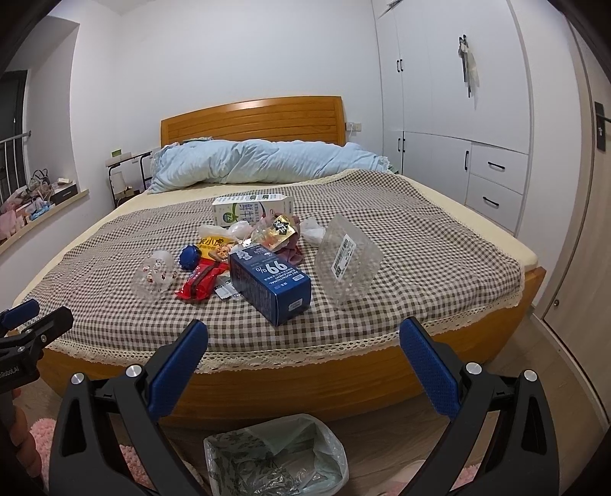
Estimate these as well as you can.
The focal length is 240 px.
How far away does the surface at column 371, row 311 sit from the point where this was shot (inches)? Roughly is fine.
~14 inches.

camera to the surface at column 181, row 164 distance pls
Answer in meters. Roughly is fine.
~1.31 meters.

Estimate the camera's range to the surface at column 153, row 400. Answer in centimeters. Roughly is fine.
~7 centimeters.

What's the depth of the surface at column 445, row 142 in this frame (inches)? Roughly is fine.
~51 inches.

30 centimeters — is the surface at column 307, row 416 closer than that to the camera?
No.

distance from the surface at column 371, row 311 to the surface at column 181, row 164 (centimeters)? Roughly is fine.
~147 centimeters.

